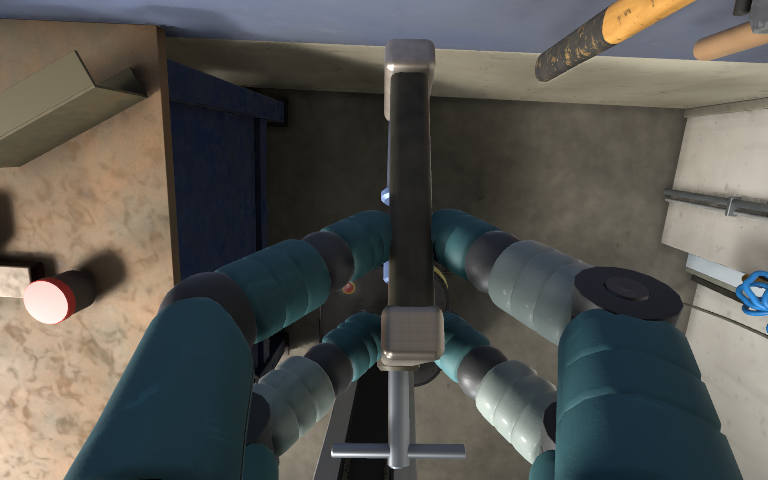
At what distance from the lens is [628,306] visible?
69 millimetres

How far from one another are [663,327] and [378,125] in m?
1.450

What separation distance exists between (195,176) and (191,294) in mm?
939

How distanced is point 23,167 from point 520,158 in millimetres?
1354

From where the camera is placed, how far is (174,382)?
0.176ft

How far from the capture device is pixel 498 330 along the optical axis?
1598mm

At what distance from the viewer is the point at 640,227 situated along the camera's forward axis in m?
1.479

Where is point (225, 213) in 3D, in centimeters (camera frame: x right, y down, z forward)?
(-42.7, -7.1, 108.0)

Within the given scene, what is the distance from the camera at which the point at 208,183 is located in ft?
3.200

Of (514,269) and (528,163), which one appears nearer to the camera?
(514,269)

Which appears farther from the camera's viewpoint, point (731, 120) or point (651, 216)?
point (651, 216)

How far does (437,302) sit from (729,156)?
3.193ft

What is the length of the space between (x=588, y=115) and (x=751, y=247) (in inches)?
24.44

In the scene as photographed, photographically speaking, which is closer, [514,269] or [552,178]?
[514,269]

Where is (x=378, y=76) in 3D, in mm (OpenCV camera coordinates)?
(-15, -441, 1082)

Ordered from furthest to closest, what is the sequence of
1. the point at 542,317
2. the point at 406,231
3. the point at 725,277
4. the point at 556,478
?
the point at 725,277 → the point at 406,231 → the point at 542,317 → the point at 556,478

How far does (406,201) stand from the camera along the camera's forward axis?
0.111 m

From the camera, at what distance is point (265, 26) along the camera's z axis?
1.958 feet

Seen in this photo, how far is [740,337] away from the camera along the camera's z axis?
4.306 ft

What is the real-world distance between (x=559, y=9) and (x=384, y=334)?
508 millimetres

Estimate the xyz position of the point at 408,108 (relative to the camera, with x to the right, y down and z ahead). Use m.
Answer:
(0.007, -0.040, 0.121)

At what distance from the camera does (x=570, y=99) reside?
4.310 feet

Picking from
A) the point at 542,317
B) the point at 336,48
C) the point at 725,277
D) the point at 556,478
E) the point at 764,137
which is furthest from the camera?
the point at 725,277
